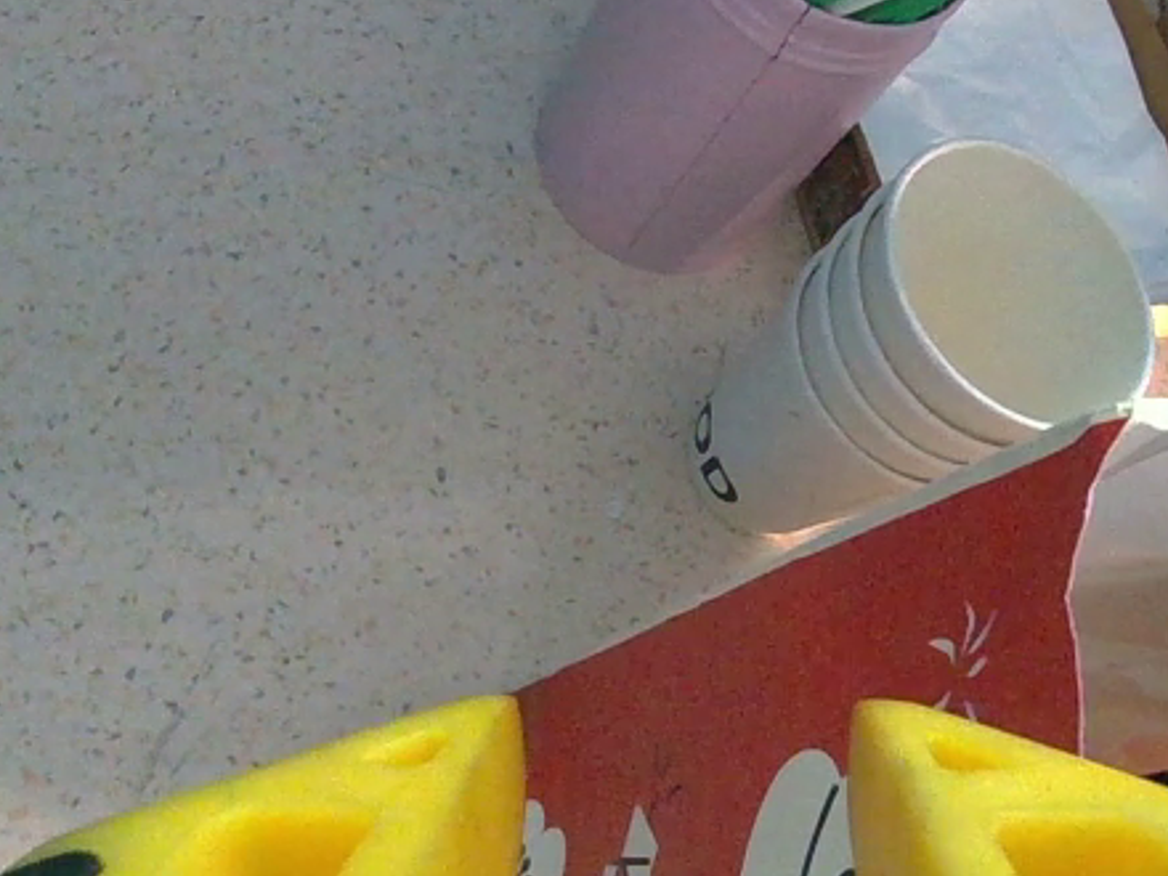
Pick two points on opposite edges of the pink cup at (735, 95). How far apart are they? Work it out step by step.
True span: about 9.5 cm
Endpoints: (596, 4), (827, 156)
Apparent span = sqrt((827 - 596)^2 + (156 - 4)^2) = 277 px
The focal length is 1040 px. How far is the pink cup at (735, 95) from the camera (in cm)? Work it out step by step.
Distance = focal length * true span / apparent span = 1040 * 9.5 / 277 = 35.7 cm
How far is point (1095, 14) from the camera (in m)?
0.55
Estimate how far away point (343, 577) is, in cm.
33.3
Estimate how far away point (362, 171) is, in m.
0.39
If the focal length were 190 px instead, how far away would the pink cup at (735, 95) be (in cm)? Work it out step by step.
Distance = focal length * true span / apparent span = 190 * 9.5 / 277 = 6.5 cm
